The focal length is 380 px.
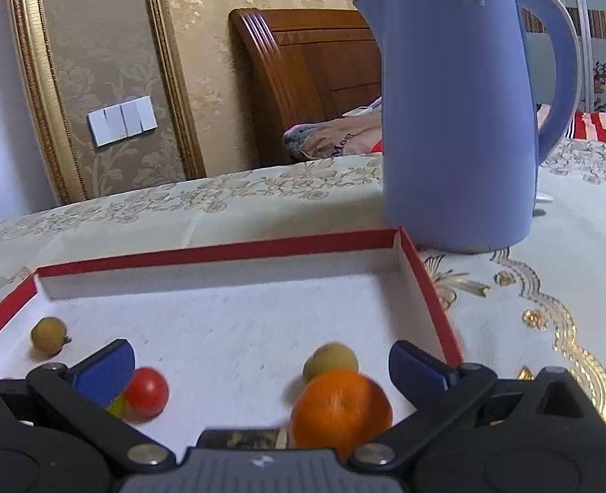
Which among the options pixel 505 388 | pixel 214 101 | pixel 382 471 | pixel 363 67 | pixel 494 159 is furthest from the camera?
pixel 363 67

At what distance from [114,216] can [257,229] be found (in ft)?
0.798

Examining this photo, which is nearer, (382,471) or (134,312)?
(382,471)

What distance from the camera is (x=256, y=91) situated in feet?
3.745

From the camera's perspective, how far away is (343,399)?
0.149m

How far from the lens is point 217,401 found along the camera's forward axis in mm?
196

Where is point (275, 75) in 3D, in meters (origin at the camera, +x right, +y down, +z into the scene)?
(-0.073, -0.513, 1.087)

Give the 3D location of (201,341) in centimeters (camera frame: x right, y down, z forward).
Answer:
(-6.5, 6.2, 24.1)

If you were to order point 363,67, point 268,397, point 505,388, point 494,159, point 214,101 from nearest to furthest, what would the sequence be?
point 505,388
point 268,397
point 494,159
point 214,101
point 363,67

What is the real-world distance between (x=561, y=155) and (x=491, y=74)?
0.355 metres

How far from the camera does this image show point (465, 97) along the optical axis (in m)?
0.261

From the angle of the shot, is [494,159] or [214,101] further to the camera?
[214,101]

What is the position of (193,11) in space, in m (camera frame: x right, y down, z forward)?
(-0.303, -0.694, 0.958)

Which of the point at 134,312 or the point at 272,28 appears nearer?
the point at 134,312

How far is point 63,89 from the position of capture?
74.0cm

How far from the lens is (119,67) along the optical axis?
82.5cm

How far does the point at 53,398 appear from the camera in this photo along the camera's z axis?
65mm

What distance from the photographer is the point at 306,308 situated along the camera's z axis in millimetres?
259

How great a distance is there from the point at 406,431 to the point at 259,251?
22.7 centimetres

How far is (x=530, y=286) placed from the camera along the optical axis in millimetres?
247

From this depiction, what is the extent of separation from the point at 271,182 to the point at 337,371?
1.262ft

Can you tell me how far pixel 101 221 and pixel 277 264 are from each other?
32.9 centimetres

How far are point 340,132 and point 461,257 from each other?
81.0 cm
